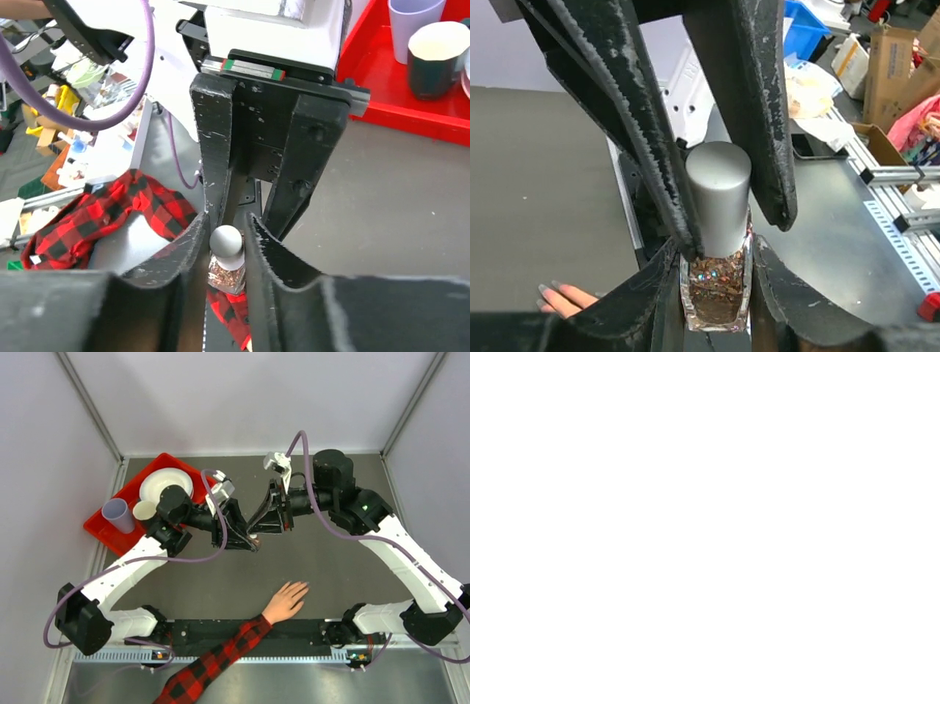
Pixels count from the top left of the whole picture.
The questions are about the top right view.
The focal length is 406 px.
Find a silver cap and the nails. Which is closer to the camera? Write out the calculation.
Silver cap: pixel (717, 192), depth ≈ 8.8 cm
Nails: pixel (544, 290), depth ≈ 46.2 cm
Comparison: 8.8 < 46.2
Closer to the camera: silver cap
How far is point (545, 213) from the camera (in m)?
0.536
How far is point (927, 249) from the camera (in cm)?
76.6
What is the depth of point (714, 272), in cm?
11.0
